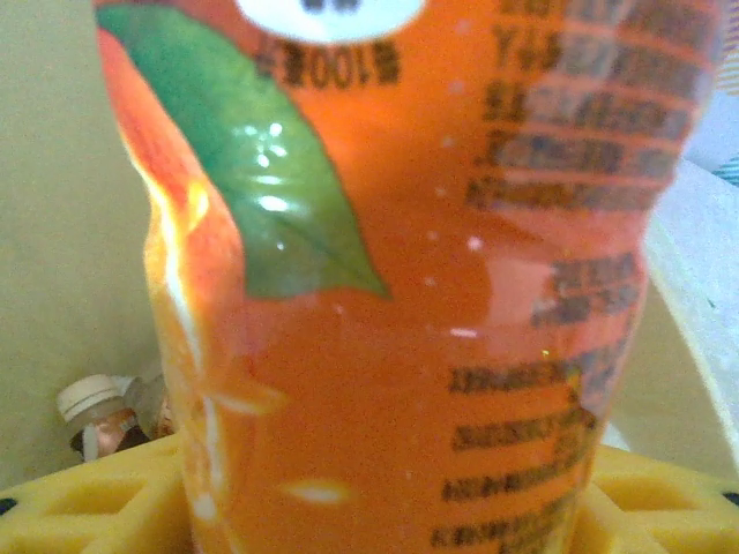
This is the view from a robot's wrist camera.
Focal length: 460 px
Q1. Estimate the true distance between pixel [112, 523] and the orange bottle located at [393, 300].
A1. The distance is about 4.6 cm.

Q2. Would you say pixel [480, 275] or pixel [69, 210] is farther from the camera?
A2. pixel [69, 210]

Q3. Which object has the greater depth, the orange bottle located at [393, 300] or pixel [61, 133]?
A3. It would be pixel [61, 133].

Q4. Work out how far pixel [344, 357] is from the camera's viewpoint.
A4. 5.0 cm.

